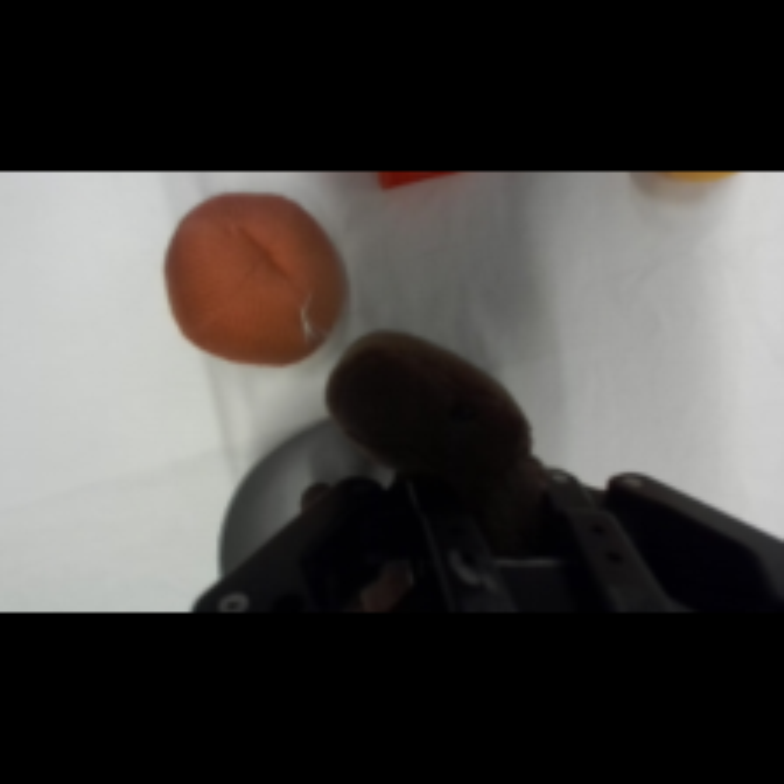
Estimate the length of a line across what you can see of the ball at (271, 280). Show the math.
Physical span ≈ 8.6 cm
Endpoints: (166, 280), (344, 280)
Span in pixels = 344 - 166 = 178 px
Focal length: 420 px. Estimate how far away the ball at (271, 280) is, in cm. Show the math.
Depth = focal length * physical span / span in pixels = 420 * 8.6 / 178 = 20.3 cm
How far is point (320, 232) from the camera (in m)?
0.220
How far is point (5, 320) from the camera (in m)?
0.274
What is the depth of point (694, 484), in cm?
27.5
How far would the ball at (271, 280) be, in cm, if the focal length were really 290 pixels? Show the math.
Depth = focal length * physical span / span in pixels = 290 * 8.6 / 178 = 14.0 cm
